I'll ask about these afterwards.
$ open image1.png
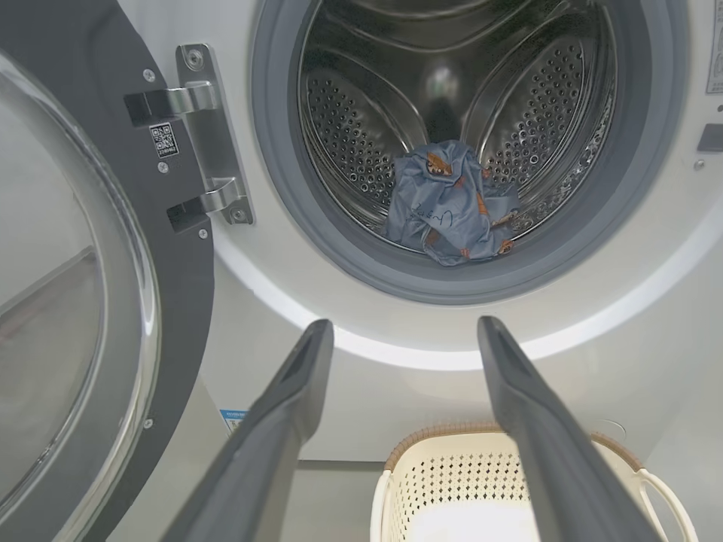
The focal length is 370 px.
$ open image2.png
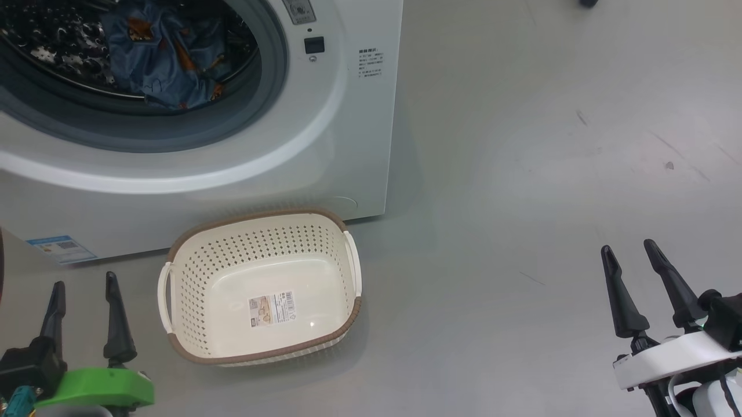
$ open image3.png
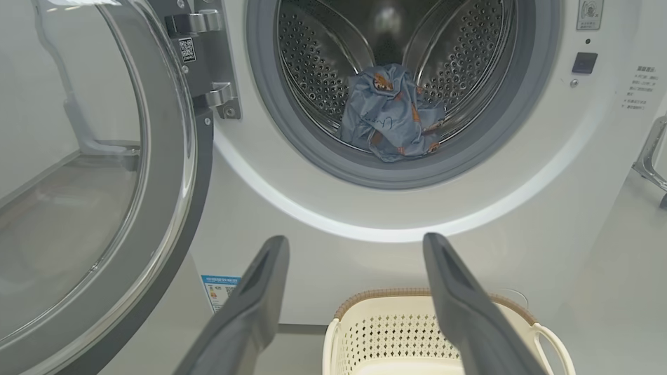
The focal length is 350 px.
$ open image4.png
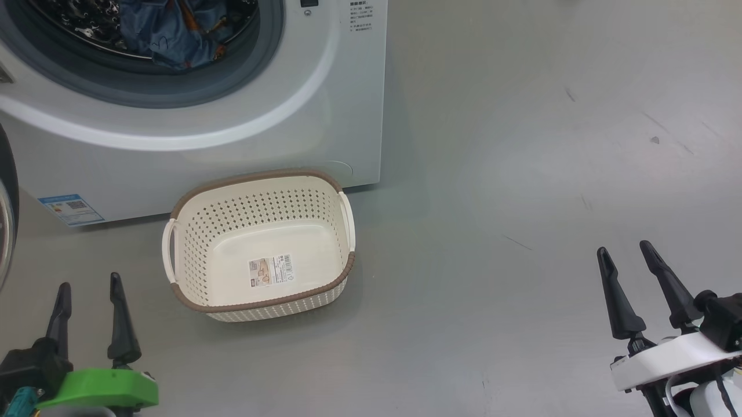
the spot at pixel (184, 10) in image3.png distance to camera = 12 in
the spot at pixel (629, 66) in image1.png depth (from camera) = 10 in
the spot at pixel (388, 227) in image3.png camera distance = 19 in
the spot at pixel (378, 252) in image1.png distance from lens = 14 in
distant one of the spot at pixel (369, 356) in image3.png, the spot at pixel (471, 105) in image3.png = The spot at pixel (369, 356) in image3.png
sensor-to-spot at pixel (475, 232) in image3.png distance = 18 in
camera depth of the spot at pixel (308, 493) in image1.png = 18 in
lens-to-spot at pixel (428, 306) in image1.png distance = 15 in
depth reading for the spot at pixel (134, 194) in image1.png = 9 in
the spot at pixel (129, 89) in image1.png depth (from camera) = 9 in
